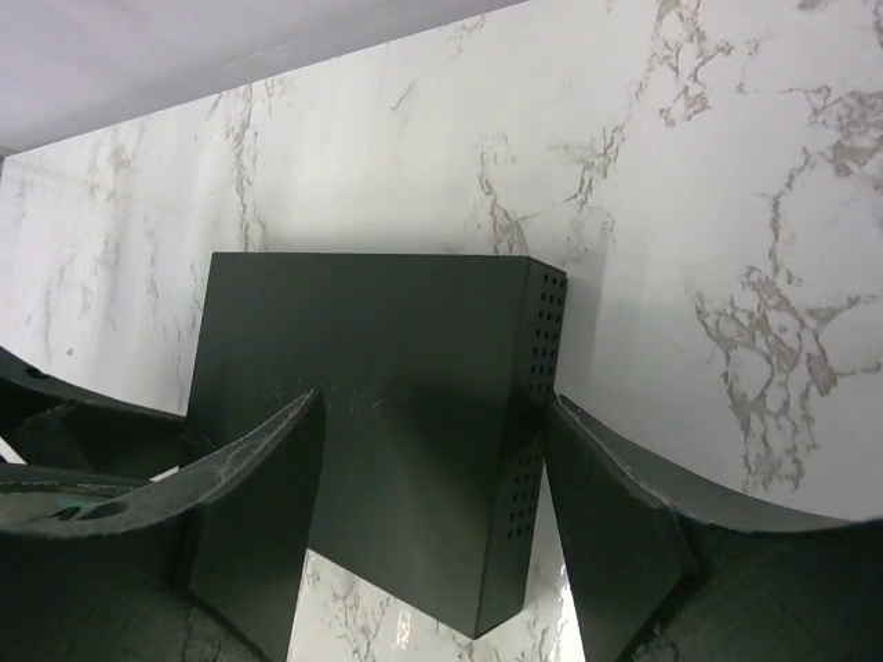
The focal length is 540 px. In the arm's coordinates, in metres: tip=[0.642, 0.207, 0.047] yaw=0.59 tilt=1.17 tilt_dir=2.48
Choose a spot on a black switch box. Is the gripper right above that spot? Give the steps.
Black switch box: pixel (428, 352)
Going straight down, the gripper lands at: (436, 408)
Error right in the image ≈ -0.002 m
Error up in the image ≈ 0.016 m
Image right, in the arm's axes = (cos(yaw), sin(yaw)) = (cos(0.59), sin(0.59)) = (0.831, 0.556)
Image up, in the arm's axes = (-sin(yaw), cos(yaw)) = (-0.556, 0.831)
Move = error right * image right + error up * image up = -0.002 * (0.831, 0.556) + 0.016 * (-0.556, 0.831) = (-0.011, 0.012) m
New position = tip + move = (0.642, 0.207) + (-0.011, 0.012) = (0.631, 0.219) m
Distance to move = sqrt((-0.011)^2 + 0.012^2) = 0.016 m
Lined up (within 0.02 m)? 0.016 < 0.02, so yes
